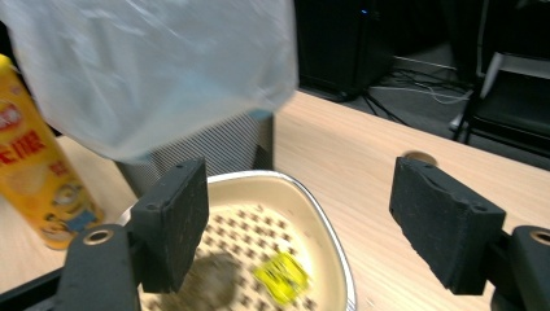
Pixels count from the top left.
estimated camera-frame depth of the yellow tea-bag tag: 18.4 cm.
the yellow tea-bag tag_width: 2.6 cm.
